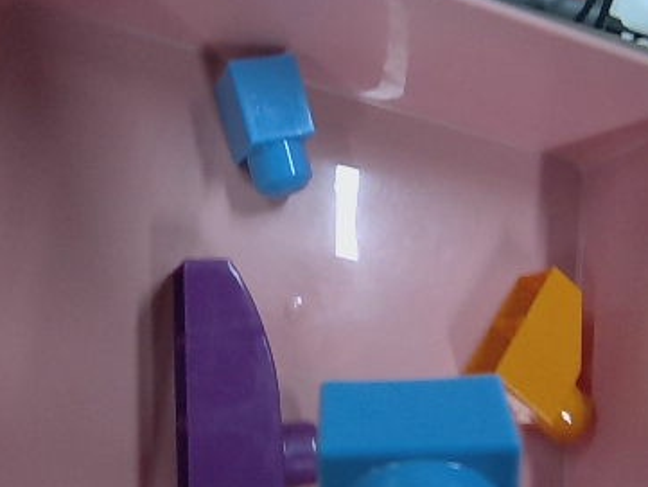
Of pixel x=632, y=268 and pixel x=85, y=441, which one is farther from the camera? Use a full sentence.
When pixel x=85, y=441 and pixel x=632, y=268 are compared by camera distance, the farther is pixel x=632, y=268.
From this vantage point, how far off is pixel x=471, y=171? Use a full sentence.
Measured from the camera, pixel x=471, y=171 is 0.429 metres away.
What's the camera depth reading for pixel x=295, y=49? Use a full sentence.
Along the camera's viewing axis, pixel x=295, y=49 is 0.382 metres out.
I'd like the distance from the camera to pixel x=401, y=189. Use a full sentence.
The distance between the lens and pixel x=401, y=189 is 0.414 metres.
